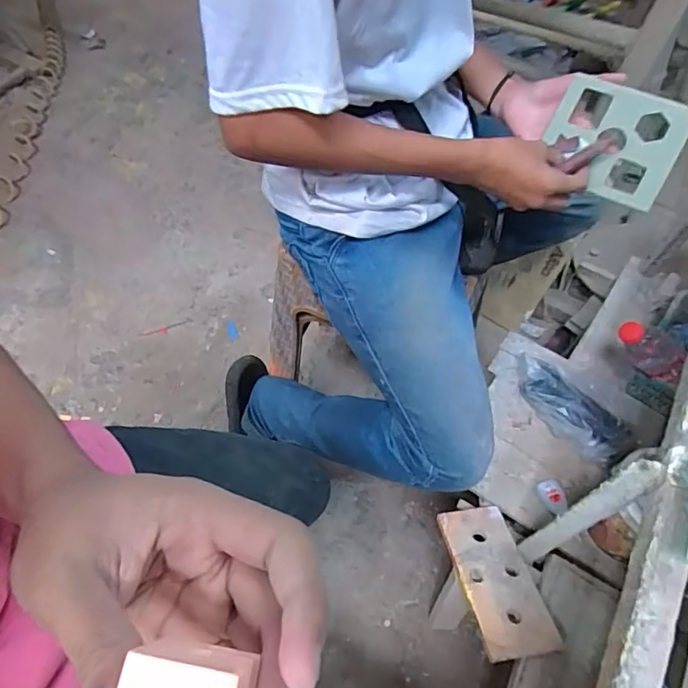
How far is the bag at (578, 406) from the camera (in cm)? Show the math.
Endpoints: (518, 358), (628, 454)
Real span ≈ 23.2 cm
Span in the image = √((628 - 518)² + (454 - 358)²) = 146 px
Focal length ≈ 530 px
Distance from the camera = focal length × real span / span in the image = 530 × 23.2 / 146 = 84.2 cm
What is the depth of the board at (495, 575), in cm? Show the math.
Endpoints: (443, 513), (509, 661)
Real span ≈ 21.0 cm
Span in the image = √((509 - 443)² + (661 - 513)²) = 162 px
Distance from the camera = focal length × real span / span in the image = 530 × 21.0 / 162 = 68.7 cm
